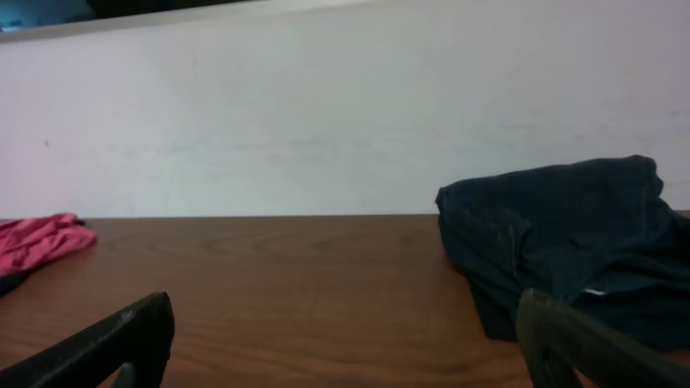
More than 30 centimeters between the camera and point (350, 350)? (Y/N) Y.
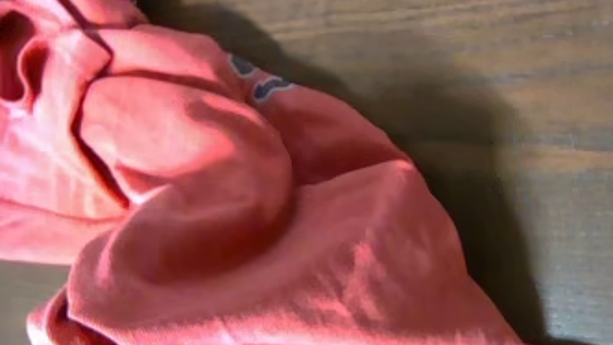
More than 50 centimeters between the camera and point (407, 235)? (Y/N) N.
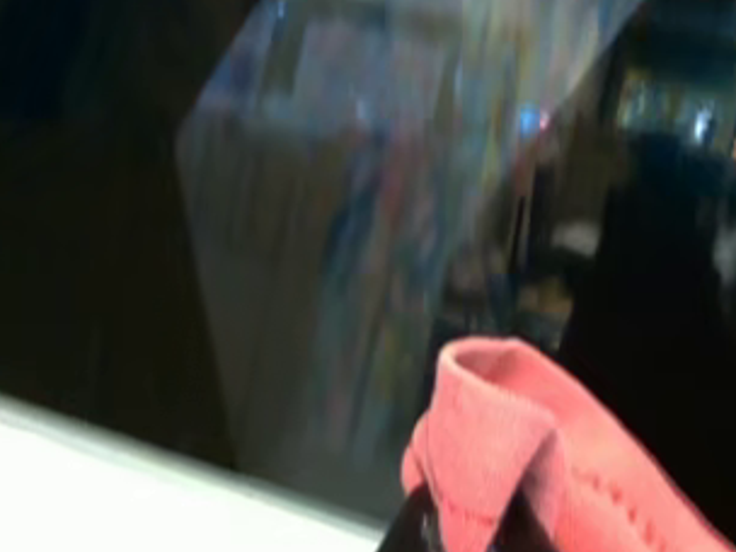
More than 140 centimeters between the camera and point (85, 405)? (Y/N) N.
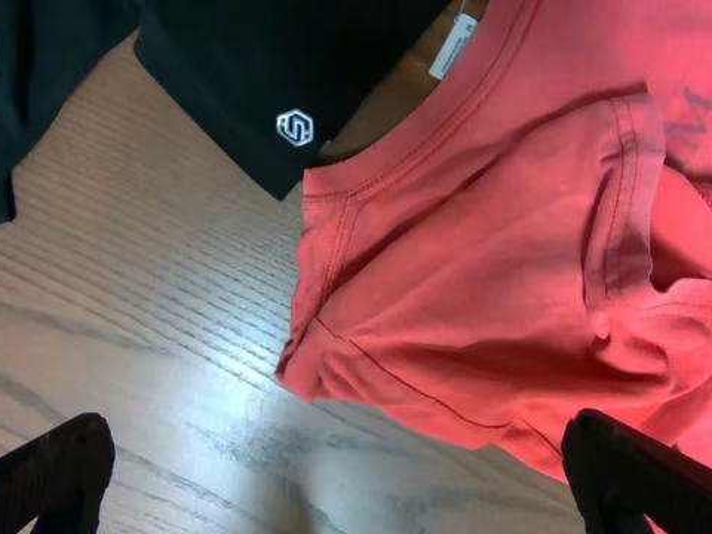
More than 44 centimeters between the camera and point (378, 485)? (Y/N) N.
